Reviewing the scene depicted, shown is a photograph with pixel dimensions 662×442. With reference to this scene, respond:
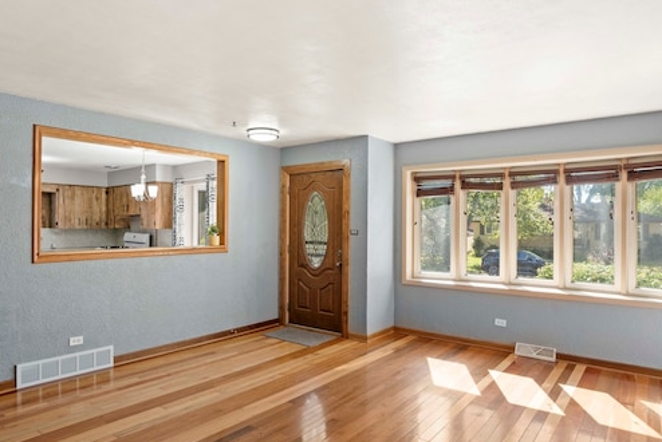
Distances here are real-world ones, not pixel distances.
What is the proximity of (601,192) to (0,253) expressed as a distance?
579cm

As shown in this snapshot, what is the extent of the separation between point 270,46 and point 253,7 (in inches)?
19.6

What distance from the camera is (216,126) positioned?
4990 mm

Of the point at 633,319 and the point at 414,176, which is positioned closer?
the point at 633,319

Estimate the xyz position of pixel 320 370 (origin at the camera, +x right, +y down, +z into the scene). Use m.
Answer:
(-0.10, 1.47, 4.46)

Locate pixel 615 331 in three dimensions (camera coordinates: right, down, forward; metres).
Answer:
(2.83, 1.10, 4.58)

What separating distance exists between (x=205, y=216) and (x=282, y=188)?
2257 mm

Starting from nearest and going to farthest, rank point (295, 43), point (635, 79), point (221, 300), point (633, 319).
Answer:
point (295, 43) → point (635, 79) → point (633, 319) → point (221, 300)

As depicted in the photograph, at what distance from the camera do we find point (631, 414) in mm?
3545

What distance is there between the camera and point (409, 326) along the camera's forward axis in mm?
5919

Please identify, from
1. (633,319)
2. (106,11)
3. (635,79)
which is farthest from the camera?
(633,319)

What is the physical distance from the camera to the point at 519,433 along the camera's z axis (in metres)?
3.20

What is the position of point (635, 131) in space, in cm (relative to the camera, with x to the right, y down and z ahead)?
(299, -88, 446)

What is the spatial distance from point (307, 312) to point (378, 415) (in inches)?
111

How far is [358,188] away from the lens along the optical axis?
5625 mm

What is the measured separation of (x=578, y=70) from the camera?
3.17m

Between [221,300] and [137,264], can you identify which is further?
[221,300]

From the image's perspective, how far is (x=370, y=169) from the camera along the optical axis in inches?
219

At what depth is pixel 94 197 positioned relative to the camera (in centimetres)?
928

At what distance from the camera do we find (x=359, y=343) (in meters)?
5.45

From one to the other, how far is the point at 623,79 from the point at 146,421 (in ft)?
14.2

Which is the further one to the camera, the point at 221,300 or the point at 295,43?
the point at 221,300

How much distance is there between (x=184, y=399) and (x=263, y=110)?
8.70 ft
